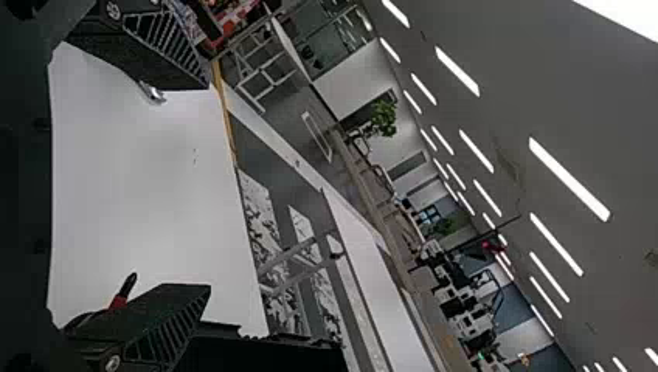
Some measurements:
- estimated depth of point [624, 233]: 3.52 m
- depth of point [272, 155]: 3.64 m
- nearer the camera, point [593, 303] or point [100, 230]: Point [100, 230]
